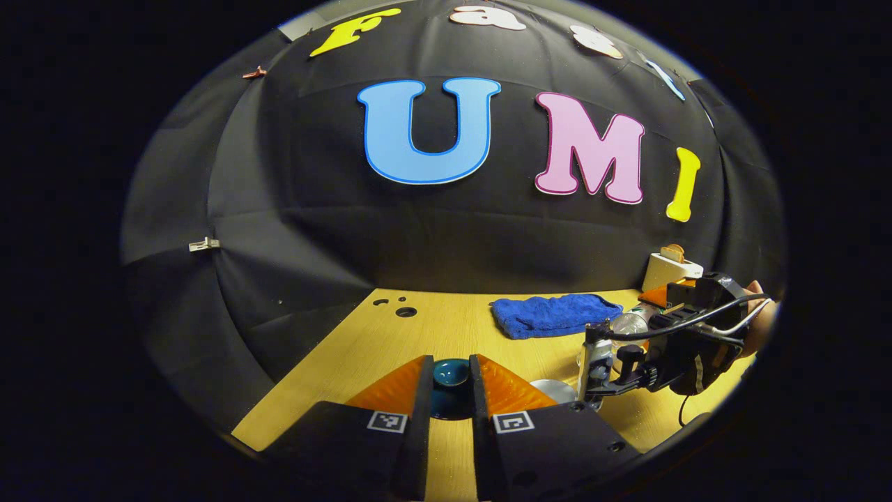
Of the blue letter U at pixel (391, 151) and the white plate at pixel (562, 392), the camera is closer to the white plate.
